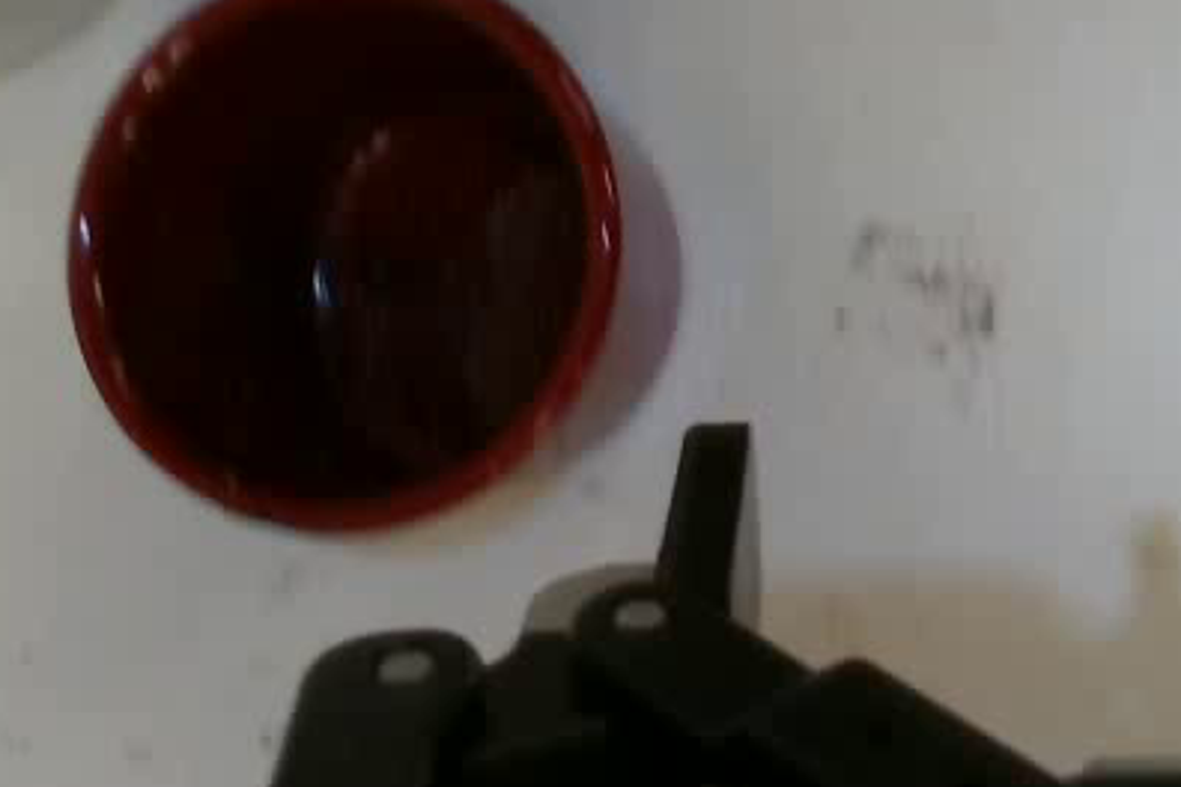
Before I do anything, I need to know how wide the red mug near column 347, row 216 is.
~10.0 centimeters.
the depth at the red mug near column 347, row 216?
~40.4 centimeters.
